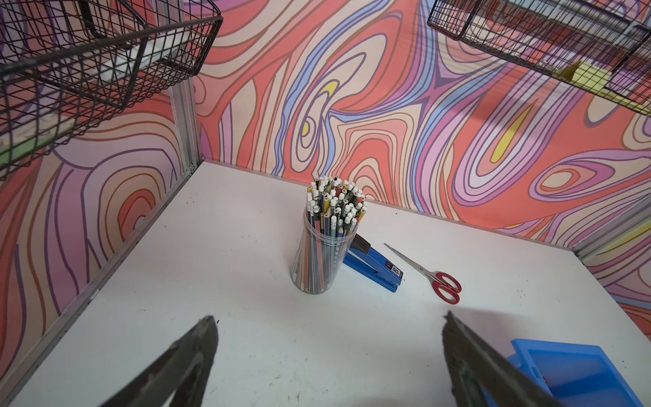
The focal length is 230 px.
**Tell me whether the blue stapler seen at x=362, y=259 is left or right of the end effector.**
right

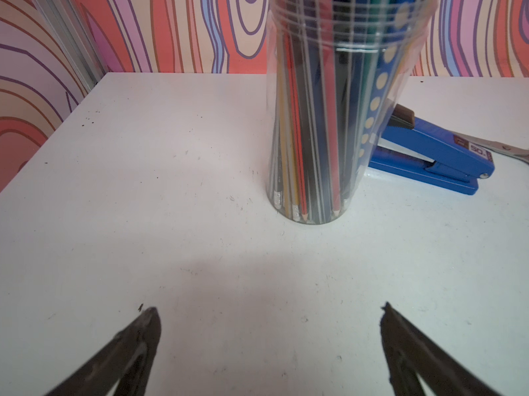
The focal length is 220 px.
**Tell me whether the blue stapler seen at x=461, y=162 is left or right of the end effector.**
right

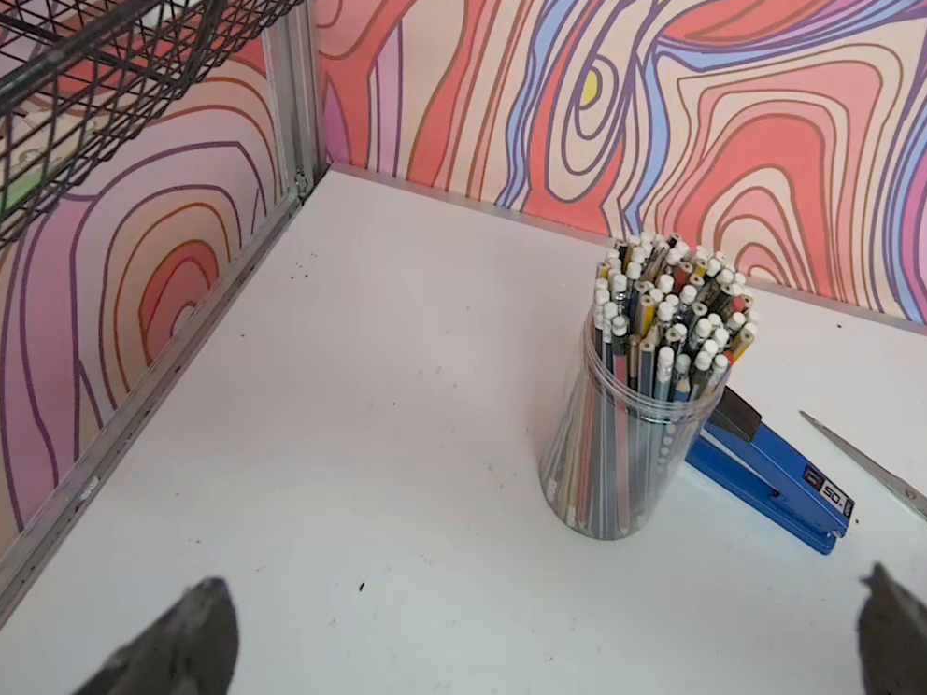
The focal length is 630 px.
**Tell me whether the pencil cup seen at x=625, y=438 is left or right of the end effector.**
right

